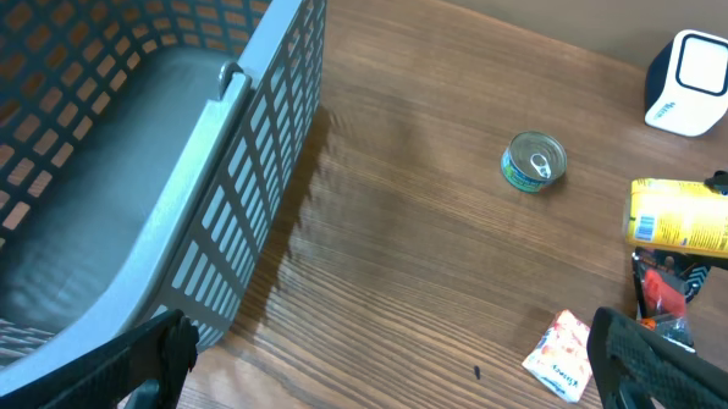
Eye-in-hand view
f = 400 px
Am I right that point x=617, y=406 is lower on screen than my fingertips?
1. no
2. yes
2.
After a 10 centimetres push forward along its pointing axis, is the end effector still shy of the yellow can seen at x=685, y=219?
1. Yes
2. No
1.
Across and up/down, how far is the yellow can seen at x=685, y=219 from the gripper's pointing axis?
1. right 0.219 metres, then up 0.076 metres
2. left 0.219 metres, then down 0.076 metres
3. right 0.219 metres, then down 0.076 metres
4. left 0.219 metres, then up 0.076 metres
3.
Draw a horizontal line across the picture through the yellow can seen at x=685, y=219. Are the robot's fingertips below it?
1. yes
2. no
1.
